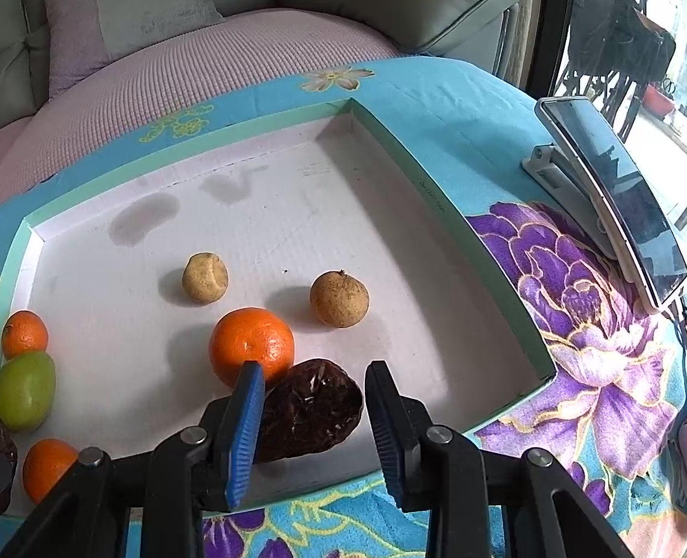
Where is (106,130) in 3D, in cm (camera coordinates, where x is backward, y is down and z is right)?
(-32.3, -18.7, -28.8)

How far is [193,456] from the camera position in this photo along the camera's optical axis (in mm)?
67

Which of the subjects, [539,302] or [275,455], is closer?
[275,455]

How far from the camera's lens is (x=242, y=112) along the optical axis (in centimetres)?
29.2

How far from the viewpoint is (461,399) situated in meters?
0.141

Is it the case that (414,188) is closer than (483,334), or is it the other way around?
(483,334)

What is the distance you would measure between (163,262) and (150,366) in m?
0.069

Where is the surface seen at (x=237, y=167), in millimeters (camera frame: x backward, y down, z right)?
(-239, -84, -78)

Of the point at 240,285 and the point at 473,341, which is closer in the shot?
the point at 473,341

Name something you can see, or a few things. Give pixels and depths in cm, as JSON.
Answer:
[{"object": "stand", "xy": [572, 194], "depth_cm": 21.3}]

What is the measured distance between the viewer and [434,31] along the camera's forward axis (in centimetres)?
39.1

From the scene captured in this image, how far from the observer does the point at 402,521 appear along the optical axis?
0.115m

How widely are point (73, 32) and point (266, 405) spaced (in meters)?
0.819

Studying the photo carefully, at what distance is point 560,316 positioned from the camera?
0.162 meters

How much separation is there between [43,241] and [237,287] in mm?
202

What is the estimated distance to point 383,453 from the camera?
0.287 feet

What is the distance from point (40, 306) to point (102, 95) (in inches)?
15.42

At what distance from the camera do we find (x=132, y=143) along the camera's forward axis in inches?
11.07
